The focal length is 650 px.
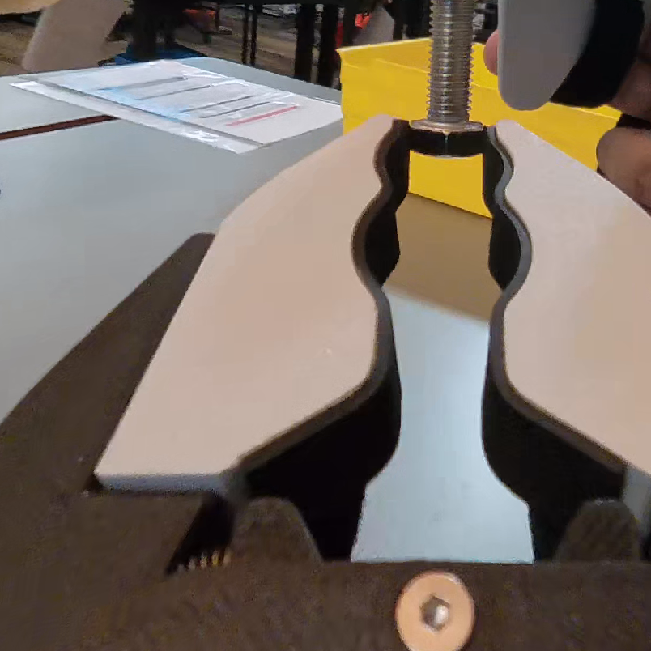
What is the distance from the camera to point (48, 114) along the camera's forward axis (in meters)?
0.616

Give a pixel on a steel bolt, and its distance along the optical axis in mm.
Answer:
(450, 58), 121 mm

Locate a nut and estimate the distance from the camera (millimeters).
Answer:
(448, 134), 125 millimeters

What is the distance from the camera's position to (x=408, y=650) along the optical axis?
0.182ft

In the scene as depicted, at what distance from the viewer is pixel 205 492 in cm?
7.2

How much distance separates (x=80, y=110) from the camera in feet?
2.073

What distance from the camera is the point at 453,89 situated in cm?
12.4

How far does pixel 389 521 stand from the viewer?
254 millimetres

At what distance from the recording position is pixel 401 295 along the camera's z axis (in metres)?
0.383
